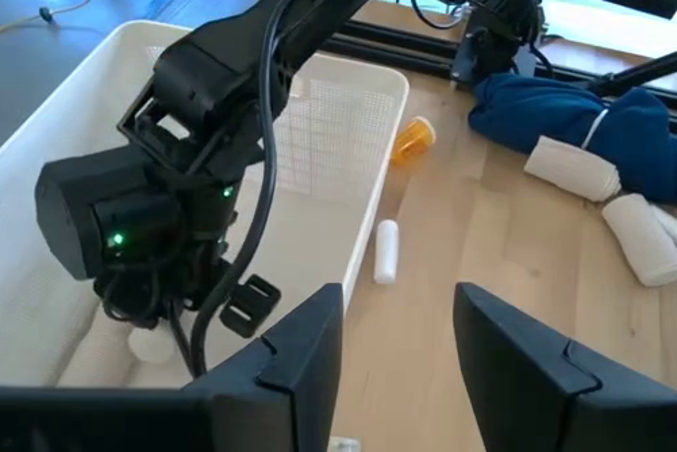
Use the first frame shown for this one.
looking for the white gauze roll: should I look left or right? right
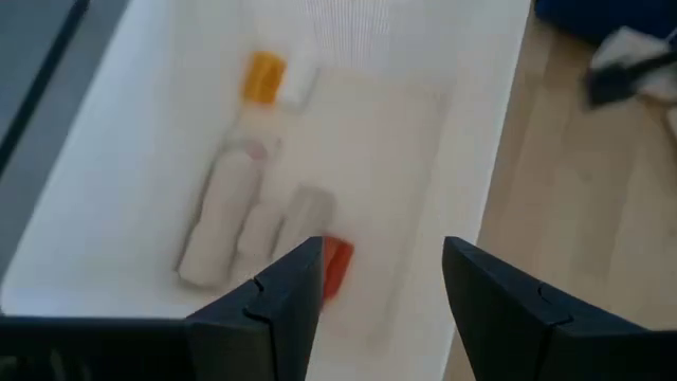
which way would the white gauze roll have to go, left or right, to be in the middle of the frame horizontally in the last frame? right
